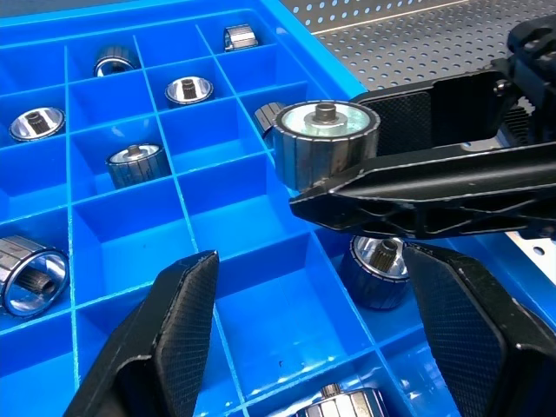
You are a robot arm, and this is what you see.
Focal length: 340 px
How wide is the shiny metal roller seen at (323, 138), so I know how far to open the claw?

3.2 cm

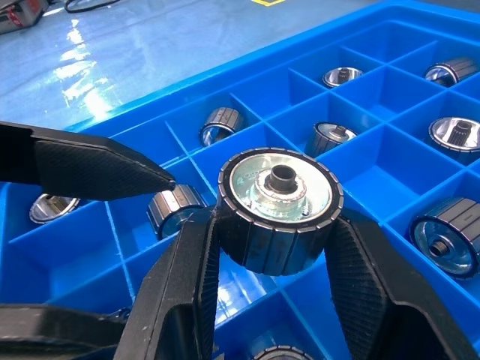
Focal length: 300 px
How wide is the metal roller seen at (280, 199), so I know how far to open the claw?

3.2 cm

